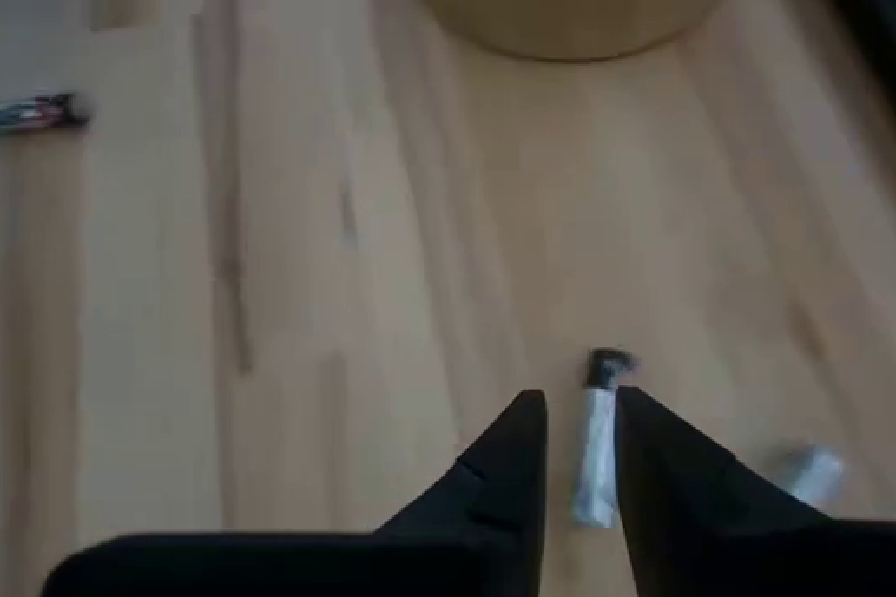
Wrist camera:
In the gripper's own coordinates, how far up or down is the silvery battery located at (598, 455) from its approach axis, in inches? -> Down by 1.4 inches.
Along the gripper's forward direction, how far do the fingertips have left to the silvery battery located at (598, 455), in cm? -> About 3.8 centimeters.
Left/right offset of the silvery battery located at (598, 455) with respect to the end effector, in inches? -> Right by 0.5 inches.
